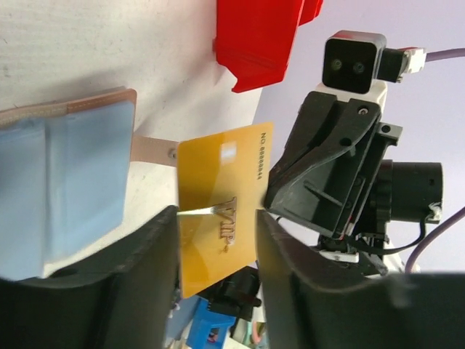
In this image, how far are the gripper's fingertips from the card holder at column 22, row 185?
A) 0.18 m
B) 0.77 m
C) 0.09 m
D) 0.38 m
C
